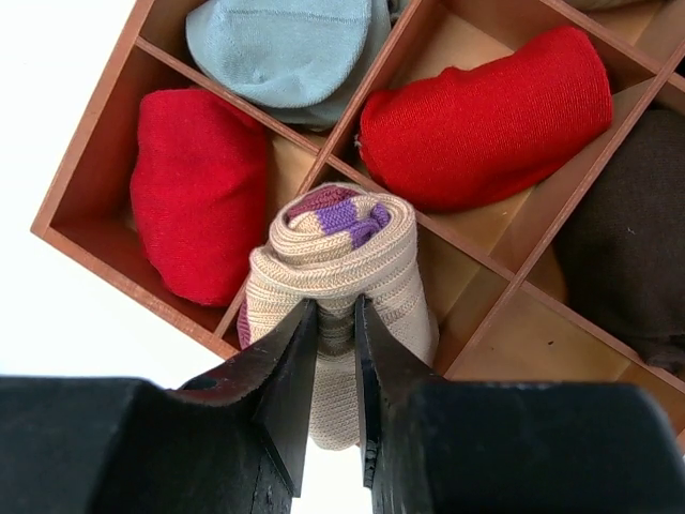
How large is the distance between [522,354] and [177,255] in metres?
0.162

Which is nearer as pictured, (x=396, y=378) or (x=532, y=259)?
(x=396, y=378)

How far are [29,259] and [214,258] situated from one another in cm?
12.4

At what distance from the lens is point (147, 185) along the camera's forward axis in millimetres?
169

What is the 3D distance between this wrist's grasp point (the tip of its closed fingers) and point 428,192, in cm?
5.6

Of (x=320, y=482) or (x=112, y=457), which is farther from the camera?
(x=320, y=482)

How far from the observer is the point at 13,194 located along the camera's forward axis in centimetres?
21.2

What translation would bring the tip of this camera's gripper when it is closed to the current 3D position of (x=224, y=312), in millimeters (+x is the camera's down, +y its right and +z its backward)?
(6, -49, -32)

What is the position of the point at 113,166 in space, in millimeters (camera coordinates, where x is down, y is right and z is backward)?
(-39, -103, -182)

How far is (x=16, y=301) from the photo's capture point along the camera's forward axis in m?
0.222

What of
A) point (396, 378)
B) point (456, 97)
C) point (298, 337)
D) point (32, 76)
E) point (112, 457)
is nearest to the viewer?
point (112, 457)

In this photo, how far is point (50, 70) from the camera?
20.0cm

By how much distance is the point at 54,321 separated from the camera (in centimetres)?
22.1

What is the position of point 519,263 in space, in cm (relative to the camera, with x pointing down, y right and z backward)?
(0.3, 6.2, -15.4)

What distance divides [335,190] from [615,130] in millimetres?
99

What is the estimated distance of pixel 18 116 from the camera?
0.205m

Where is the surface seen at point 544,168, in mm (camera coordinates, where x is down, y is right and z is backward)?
(-35, 78, -170)

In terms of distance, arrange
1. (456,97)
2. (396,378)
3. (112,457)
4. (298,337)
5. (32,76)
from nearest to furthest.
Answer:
1. (112,457)
2. (396,378)
3. (298,337)
4. (456,97)
5. (32,76)

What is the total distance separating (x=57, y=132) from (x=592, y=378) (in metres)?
0.285

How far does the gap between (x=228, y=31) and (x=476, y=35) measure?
10.4 centimetres

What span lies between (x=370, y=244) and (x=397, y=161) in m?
0.038

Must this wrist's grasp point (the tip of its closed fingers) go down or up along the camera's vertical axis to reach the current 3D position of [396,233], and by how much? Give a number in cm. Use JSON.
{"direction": "up", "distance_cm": 2.5}

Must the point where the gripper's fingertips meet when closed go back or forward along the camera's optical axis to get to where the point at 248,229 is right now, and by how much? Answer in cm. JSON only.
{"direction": "forward", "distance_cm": 2.4}

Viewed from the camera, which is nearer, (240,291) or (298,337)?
(298,337)

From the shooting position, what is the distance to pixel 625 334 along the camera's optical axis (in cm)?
15.5

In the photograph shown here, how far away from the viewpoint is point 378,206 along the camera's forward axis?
137 mm

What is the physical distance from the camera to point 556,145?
150mm
